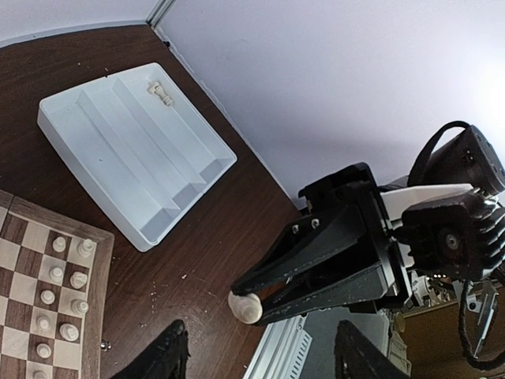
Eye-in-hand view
Query: my fingertips and the small cream pawn at (58,244): how far apart? No need to be exact.
Result: ~0.27 m.
Query: Pick whichever of the small cream-white pawn at (246,307) and the white tray at (146,157) is closer to the fingertips.
Result: The small cream-white pawn.
Query: How far must you still advance to be level with the square wooden chessboard at (30,228)? No need to be exact.
Result: ~0.13 m.
